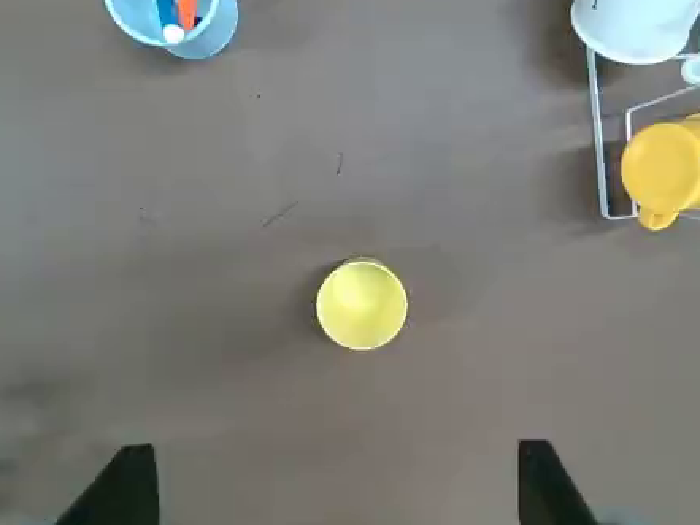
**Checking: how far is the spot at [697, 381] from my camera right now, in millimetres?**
around 606 millimetres

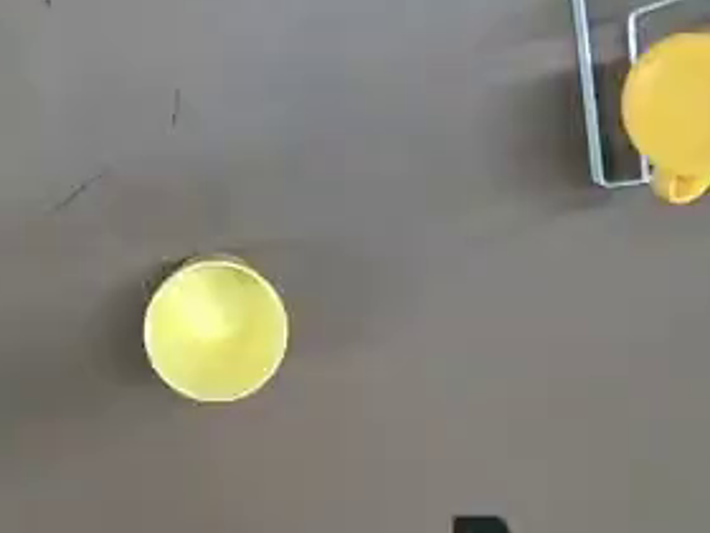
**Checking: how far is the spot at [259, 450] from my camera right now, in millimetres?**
around 619 millimetres

